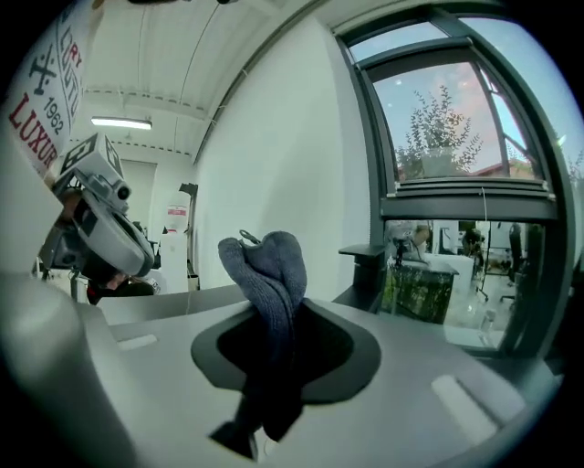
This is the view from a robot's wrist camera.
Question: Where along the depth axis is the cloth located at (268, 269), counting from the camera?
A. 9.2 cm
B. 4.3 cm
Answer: A

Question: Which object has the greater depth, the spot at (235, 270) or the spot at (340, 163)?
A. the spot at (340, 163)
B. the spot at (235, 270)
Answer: A

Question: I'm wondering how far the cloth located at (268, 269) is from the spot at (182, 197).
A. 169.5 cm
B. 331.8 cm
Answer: A

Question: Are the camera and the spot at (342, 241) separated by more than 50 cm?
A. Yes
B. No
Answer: B

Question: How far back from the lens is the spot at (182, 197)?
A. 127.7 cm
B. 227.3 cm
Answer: A

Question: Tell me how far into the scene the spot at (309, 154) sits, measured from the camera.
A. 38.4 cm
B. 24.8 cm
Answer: A

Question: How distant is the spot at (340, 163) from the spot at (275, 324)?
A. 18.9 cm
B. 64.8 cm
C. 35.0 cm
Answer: C

